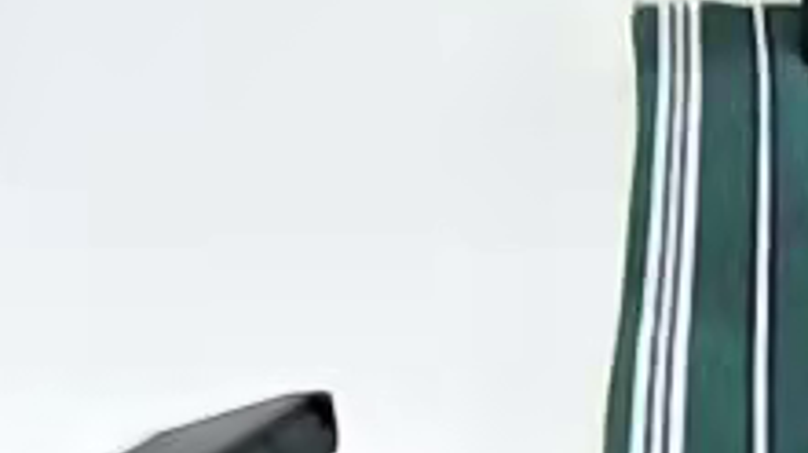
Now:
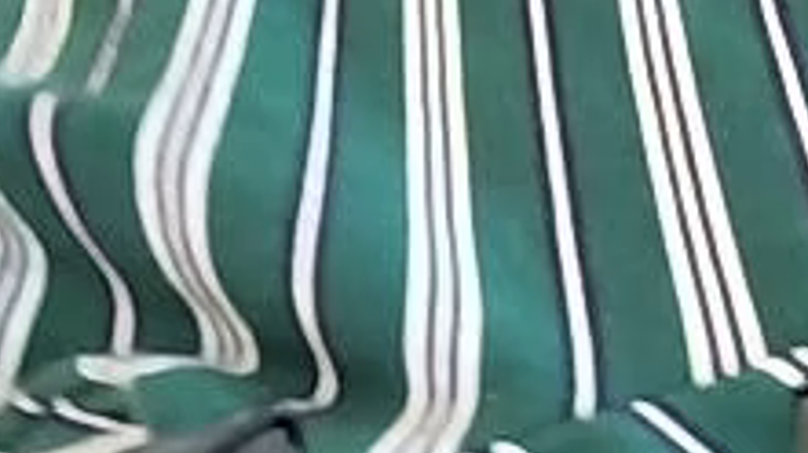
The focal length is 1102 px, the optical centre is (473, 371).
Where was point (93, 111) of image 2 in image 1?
moved
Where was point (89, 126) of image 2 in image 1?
moved
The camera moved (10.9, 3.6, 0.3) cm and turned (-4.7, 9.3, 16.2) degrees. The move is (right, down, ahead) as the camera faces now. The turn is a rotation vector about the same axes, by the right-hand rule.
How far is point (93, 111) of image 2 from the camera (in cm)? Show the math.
Match in image 1: it moved, so can't triangulate
Estimated depth ≈ 21.1 cm
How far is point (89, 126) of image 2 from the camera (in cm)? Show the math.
Match in image 1: it moved, so can't triangulate
Estimated depth ≈ 20.9 cm
